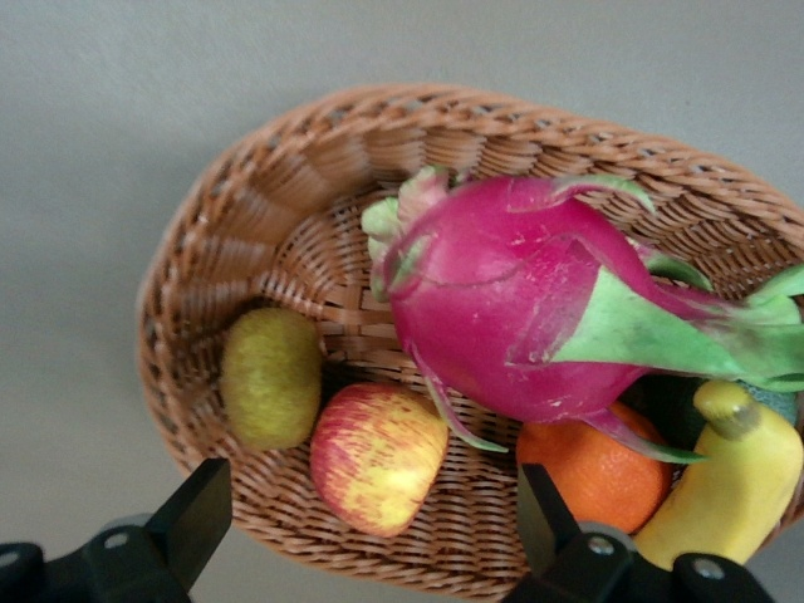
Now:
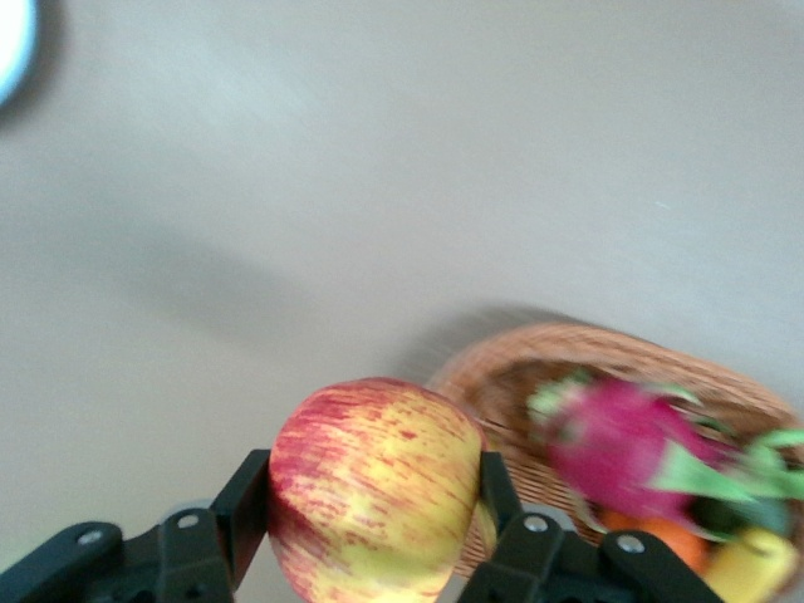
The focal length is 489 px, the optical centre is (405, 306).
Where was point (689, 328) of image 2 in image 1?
[632, 120]
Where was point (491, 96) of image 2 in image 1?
out of view
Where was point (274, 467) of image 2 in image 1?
on the gripper
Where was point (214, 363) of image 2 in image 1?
out of view
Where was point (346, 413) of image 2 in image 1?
moved
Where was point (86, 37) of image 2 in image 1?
out of view
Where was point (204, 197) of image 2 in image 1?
out of view
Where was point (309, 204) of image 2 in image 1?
out of view
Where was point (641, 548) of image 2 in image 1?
on the gripper
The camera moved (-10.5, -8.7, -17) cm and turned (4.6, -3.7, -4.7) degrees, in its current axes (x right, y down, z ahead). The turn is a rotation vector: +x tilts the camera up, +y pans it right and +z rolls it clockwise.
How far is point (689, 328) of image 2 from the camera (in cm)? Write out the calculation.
Same point in image 1: (632, 120)
Lens distortion: small
Corrected for the turn = (632, 120) rotated by (-4.6, 3.7, 4.7) degrees = (678, 179)
Disparity in y = 179 − 328 = -149 px
Pixels from centre = 179 − 306 = -127 px
Depth = (focal length × move down − pixels from centre × move ahead) ÷ disparity = (489 × (-8.7) − (-127) × (-17)) ÷ (-149) = (-4254.3 − 2159) ÷ (-149) = -6413.3 ÷ (-149) = 43.0 cm
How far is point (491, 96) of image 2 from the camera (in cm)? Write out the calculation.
Same point in image 1: out of view, so can't triangulate
Depth ≈ 40.3 cm
